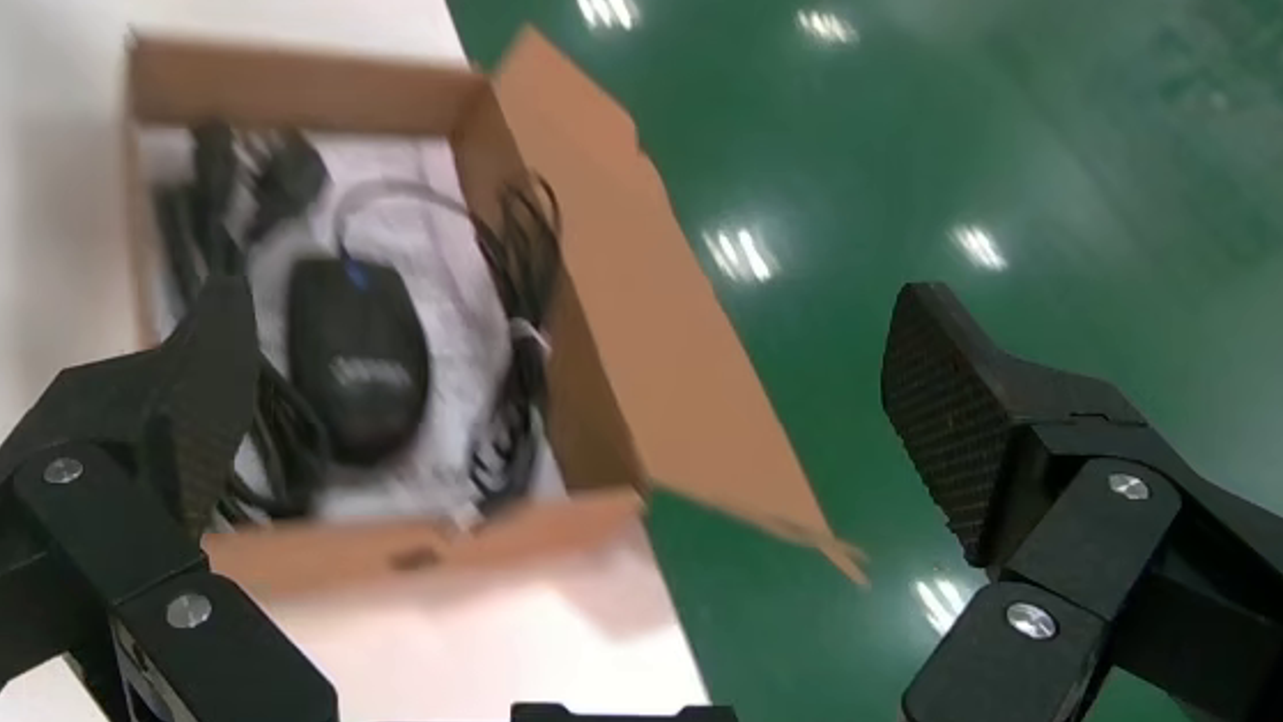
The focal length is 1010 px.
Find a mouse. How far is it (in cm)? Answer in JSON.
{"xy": [357, 341], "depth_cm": 39.1}
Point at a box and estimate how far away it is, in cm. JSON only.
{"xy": [396, 548], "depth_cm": 34.0}
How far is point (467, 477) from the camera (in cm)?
40.3
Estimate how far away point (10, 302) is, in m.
0.39
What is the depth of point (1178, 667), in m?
0.10
